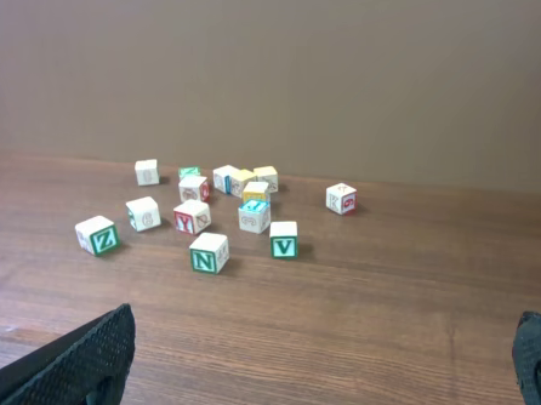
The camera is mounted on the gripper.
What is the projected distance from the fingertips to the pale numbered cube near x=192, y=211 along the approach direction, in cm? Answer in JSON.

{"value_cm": 34.8}

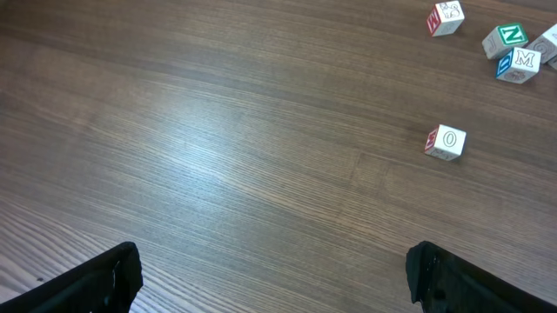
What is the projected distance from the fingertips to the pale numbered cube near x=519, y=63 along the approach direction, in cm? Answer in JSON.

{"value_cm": 29.9}

